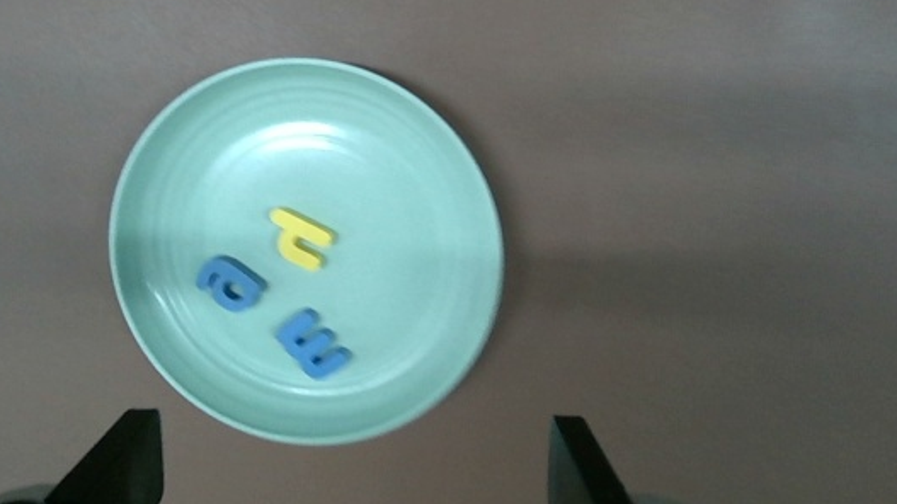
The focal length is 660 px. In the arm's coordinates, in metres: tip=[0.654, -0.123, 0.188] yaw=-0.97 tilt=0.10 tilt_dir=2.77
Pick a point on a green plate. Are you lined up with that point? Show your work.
Green plate: pixel (411, 174)
Where the gripper would land: (407, 266)
Offset right in the picture ~ 0.003 m
Offset up in the picture ~ 0.049 m
Picture right, in the arm's axes = (cos(yaw), sin(yaw)) = (cos(-0.97), sin(-0.97)) = (0.565, -0.825)
Picture up, in the arm's axes = (-sin(yaw), cos(yaw)) = (0.825, 0.565)
Move = offset right * picture right + offset up * picture up = 0.003 * (0.565, -0.825) + 0.049 * (0.825, 0.565) = (0.042, 0.025) m
New position = tip + move = (0.654, -0.123) + (0.042, 0.025) = (0.696, -0.098) m
Distance to move = sqrt(0.042**2 + 0.025**2) = 0.049 m
Lined up (within 0.02 m)? 0.049 >= 0.02, so no
